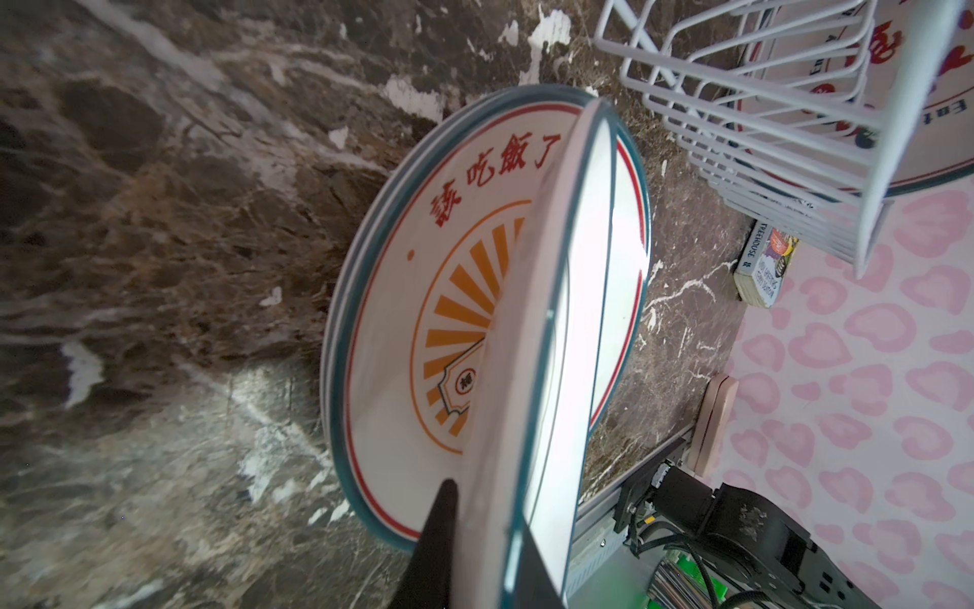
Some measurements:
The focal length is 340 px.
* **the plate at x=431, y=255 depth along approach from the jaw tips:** 56 mm
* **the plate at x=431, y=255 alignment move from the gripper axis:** 14 mm to the left, 47 mm up
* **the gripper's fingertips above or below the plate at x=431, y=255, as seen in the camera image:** below
